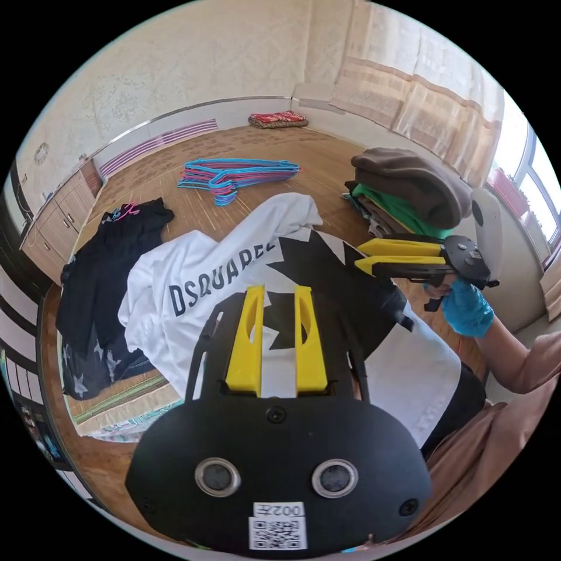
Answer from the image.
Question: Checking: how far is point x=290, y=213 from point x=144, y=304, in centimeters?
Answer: 34.8

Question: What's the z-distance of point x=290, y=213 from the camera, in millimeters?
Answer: 350

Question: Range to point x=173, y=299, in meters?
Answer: 0.257

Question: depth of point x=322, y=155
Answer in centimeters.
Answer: 77.1

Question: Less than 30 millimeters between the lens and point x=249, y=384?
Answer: no

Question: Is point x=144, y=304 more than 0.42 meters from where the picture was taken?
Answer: no

